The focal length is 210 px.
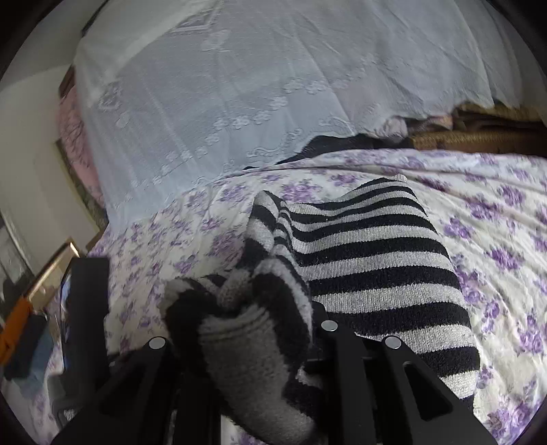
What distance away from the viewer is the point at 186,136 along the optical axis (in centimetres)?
56.9

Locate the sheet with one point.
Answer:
(495, 223)

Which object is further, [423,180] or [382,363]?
[423,180]

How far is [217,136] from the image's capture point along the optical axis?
0.562 m

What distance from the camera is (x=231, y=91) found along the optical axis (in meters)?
0.477

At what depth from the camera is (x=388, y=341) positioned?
2.66 inches

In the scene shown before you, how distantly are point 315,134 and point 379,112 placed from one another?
18.5 centimetres

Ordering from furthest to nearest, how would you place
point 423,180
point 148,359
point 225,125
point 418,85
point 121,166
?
1. point 121,166
2. point 225,125
3. point 418,85
4. point 423,180
5. point 148,359

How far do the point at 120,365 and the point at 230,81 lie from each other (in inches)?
24.43

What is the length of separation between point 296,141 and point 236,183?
209 mm

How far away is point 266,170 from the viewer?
50.3cm

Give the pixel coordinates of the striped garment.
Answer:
[369, 259]

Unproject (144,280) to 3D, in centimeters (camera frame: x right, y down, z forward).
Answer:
(-24.0, 8.5, 32.7)

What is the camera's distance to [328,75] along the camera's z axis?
1.340ft

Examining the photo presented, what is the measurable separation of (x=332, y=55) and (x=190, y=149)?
1.636 ft

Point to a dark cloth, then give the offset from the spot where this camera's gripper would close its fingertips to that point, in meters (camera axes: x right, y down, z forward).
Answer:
(328, 144), offset (0.140, -0.276, 0.390)

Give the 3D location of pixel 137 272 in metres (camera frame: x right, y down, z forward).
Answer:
(-0.291, 0.082, 0.371)

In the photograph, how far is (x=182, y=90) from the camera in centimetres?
47.9

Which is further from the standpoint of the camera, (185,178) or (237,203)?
(185,178)

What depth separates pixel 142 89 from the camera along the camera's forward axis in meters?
0.473
